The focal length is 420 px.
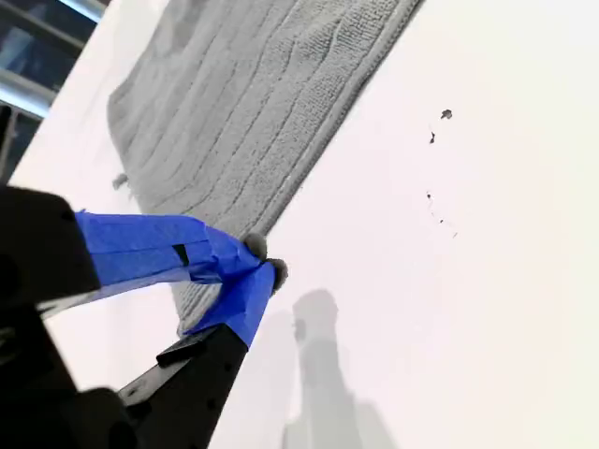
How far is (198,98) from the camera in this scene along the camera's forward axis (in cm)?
28.8

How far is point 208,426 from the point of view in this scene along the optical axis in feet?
0.270

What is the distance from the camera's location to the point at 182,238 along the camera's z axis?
0.099 m

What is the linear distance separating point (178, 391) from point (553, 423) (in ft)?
0.268

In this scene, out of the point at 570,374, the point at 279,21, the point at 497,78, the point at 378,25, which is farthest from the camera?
the point at 279,21

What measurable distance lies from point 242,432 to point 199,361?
92 millimetres

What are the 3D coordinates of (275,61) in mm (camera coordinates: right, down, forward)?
(-15, -87, 227)

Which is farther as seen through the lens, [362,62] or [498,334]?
[362,62]

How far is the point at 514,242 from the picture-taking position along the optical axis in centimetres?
11.0

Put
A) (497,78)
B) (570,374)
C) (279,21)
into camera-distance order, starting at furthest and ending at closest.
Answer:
(279,21), (497,78), (570,374)

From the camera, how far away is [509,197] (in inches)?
4.50

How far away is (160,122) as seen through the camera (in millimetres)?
328

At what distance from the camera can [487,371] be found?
107 mm

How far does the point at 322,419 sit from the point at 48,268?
10.4 cm

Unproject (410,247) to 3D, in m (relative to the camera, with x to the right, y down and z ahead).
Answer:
(0.034, 0.007, 0.133)

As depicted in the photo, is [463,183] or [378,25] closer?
[463,183]

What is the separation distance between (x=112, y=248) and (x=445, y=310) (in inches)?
3.45

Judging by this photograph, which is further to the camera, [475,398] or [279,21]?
[279,21]

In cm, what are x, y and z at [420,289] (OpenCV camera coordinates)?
(3.5, 2.0, 12.6)

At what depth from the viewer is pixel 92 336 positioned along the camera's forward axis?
302 millimetres

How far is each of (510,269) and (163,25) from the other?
39.2 centimetres

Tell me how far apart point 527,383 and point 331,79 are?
0.138m

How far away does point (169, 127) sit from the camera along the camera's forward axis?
0.312m
